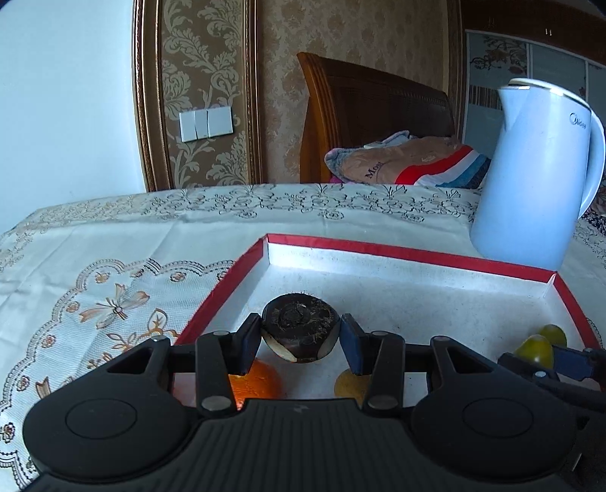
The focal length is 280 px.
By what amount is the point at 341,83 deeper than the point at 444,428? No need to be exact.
99 centimeters.
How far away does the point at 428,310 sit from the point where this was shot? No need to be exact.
22 centimeters.
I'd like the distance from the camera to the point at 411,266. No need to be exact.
25 centimeters.
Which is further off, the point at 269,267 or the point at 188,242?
The point at 188,242.
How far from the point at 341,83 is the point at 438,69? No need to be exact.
155 centimeters.
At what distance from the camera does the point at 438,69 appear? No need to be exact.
185 centimeters.
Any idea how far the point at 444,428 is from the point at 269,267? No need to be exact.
24 centimeters.
